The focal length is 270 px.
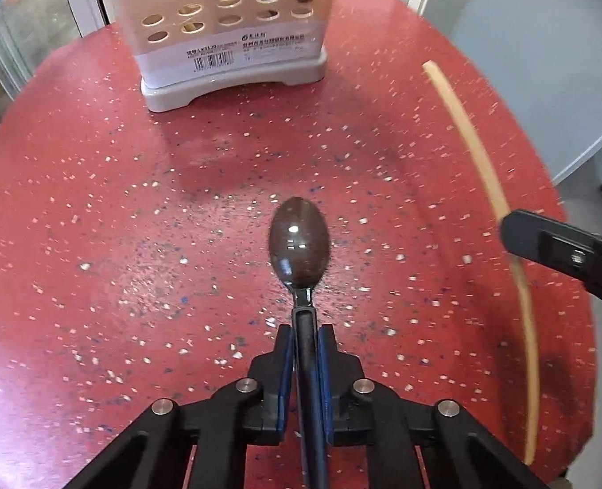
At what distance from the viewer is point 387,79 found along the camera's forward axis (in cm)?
22.0

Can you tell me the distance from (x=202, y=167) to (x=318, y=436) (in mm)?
166

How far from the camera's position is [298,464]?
0.107 m

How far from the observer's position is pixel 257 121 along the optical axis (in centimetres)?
18.7

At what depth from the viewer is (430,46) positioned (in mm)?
266

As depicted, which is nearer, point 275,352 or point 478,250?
point 275,352

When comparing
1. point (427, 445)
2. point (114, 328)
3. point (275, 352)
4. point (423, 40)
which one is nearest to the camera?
point (427, 445)

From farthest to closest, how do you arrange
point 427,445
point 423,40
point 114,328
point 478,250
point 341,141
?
point 423,40, point 341,141, point 478,250, point 114,328, point 427,445

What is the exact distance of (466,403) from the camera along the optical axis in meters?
0.120

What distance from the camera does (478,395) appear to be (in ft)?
0.400

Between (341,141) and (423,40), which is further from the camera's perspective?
(423,40)

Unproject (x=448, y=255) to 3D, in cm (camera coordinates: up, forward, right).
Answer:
(-0.6, 15.5, 9.3)

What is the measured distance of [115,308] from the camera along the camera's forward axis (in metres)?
0.132

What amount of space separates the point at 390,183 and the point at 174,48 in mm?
168

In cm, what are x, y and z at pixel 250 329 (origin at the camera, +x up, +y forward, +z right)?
(-4.3, 13.3, -2.6)

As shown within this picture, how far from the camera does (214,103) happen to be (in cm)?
19.5

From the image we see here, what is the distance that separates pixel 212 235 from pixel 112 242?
7.2cm

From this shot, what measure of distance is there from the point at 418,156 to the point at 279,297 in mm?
142

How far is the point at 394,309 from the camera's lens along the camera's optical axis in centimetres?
14.1

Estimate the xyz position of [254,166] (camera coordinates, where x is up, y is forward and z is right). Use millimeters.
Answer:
(50, 171, -30)

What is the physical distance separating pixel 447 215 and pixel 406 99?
11.9cm

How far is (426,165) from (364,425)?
0.579 ft

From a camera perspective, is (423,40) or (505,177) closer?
(505,177)
